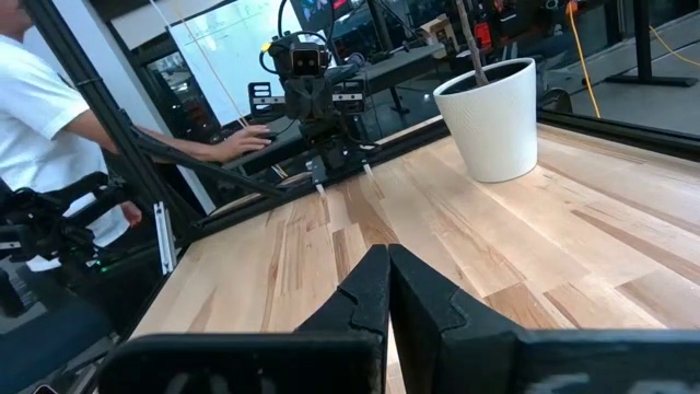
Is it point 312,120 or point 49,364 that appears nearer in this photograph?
point 312,120

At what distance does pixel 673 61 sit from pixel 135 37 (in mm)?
4838

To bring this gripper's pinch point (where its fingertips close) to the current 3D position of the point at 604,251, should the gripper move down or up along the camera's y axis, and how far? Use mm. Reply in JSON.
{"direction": "down", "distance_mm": 29}

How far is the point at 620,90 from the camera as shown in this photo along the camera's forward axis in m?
3.01

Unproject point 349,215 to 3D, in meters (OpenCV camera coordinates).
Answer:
(-0.011, 0.027, 0.589)

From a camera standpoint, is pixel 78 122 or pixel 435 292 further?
pixel 78 122

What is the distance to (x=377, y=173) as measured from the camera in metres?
0.71

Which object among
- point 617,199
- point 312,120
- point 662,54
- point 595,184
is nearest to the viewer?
point 617,199

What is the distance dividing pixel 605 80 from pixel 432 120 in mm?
3495

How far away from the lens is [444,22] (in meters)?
2.62

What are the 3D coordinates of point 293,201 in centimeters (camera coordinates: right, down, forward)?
(-13.3, 0.7, 75.6)

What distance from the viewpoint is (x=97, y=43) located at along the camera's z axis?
3.09 meters

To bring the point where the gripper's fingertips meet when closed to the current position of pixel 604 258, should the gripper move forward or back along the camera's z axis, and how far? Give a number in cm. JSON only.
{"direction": "forward", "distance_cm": 19.9}

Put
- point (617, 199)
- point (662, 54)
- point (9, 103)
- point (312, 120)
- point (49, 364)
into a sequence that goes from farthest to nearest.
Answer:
1. point (662, 54)
2. point (49, 364)
3. point (9, 103)
4. point (312, 120)
5. point (617, 199)

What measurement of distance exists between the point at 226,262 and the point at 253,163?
1.780 feet

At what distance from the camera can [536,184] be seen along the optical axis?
0.46 m

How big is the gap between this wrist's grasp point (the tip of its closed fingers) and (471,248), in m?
0.31

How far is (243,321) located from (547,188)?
408 millimetres

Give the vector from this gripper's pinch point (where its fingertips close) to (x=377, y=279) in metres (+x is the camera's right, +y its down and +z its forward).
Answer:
(-0.006, 0.000, -0.030)

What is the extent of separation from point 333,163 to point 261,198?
0.18 m

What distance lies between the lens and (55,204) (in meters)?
0.74

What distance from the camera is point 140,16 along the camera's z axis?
3.28m

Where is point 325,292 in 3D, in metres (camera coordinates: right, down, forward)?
(-0.036, 0.111, 0.421)

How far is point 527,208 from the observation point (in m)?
0.42

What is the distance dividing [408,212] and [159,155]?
51.1cm

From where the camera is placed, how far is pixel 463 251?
39.4cm
